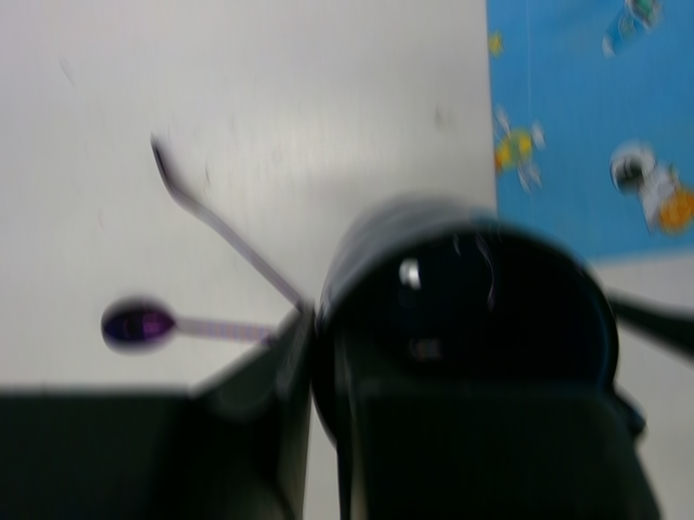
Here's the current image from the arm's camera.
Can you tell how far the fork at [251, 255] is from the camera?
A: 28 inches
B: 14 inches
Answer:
B
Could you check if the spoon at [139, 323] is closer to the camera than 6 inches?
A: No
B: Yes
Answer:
A
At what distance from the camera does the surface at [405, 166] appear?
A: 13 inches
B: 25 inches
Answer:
A
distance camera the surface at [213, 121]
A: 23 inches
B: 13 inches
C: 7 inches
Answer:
B
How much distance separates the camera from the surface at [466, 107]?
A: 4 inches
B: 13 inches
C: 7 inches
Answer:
B
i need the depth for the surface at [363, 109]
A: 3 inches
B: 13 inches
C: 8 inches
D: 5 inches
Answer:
B
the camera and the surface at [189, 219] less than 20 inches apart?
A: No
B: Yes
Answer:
B
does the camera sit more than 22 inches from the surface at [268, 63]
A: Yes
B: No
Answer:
B
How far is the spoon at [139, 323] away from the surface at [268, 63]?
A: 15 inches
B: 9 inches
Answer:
B
